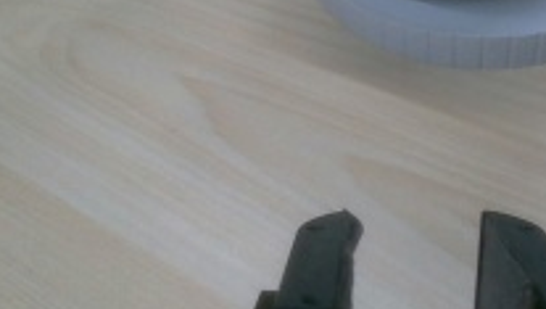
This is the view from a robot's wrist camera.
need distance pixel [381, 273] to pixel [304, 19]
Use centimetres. approximately 12.6 cm
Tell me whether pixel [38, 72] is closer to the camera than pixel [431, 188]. nope
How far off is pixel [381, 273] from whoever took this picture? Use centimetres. approximately 17.1 cm
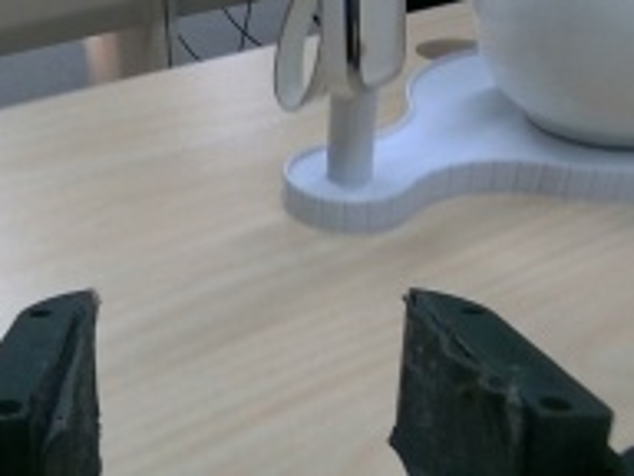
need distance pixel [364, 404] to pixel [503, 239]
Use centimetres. approximately 11.8 cm
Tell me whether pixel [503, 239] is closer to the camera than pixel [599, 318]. nope
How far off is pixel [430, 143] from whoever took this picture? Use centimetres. approximately 34.8 cm
